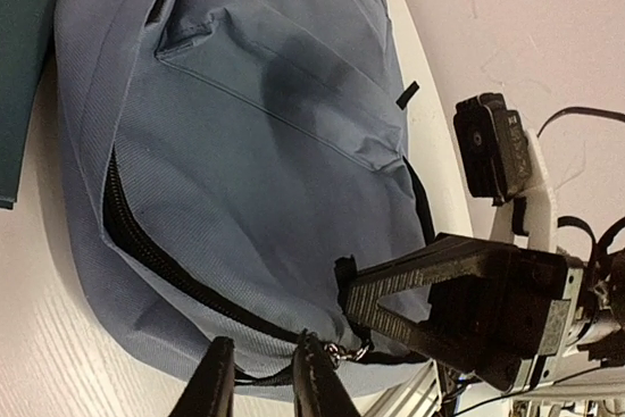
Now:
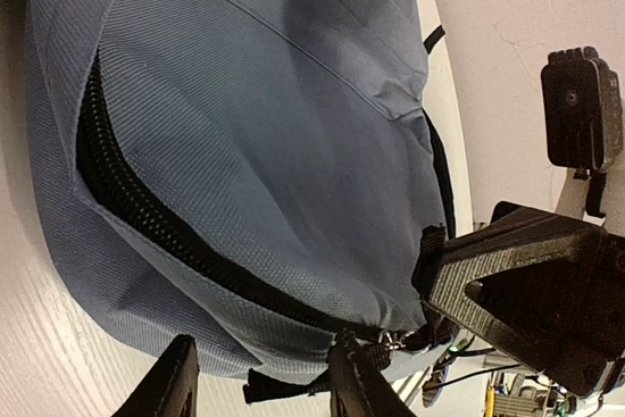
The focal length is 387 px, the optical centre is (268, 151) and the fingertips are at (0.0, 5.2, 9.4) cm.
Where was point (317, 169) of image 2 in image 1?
[296, 220]
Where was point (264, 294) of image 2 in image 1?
[236, 313]
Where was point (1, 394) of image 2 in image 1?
[39, 406]
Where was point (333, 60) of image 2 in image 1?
[312, 125]
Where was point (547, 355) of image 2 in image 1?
[472, 358]
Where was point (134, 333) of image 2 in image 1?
[148, 350]
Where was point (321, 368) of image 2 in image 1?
[278, 367]
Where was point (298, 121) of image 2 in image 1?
[279, 180]
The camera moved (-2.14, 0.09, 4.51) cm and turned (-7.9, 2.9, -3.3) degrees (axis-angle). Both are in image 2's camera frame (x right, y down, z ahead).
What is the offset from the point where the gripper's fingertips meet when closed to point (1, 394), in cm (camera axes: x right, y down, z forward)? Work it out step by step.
Match in image 1: (39, 406)
Lens distortion: large, but it has little effect on this depth
Corrected for the turn = (39, 406) rotated by (7.9, -2.9, 3.3) degrees = (18, 329)
Shift in y = 329 - 394 = -65 px
Pixels from centre = 329 - 151 = 178 px
Depth = (focal length * move down - pixels from centre * move ahead) / shift = (387 * 0.09 - 178 * 4.51) / (-65) = (34.83 - 802.78) / (-65) = -767.95 / (-65) = 11.8 cm
Right of the camera: about -11.7 cm
Down from the camera: about 10.6 cm
Offset = (right, down, depth) - fingertips = (-11.7, 10.6, 11.8) - (0.0, 5.2, 9.4) = (-11.7, 5.4, 2.4) cm
Between the fingers? no
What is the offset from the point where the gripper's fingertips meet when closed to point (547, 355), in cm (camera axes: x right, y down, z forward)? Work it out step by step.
Match in image 1: (472, 358)
Lens distortion: too large to triangulate
Depth: about 11.2 cm
Right of the camera: about 11.1 cm
Down from the camera: about 8.1 cm
Offset = (right, down, depth) - fingertips = (11.1, 8.1, 11.2) - (0.0, 5.2, 9.4) = (11.1, 2.9, 1.8) cm
Between the fingers? no
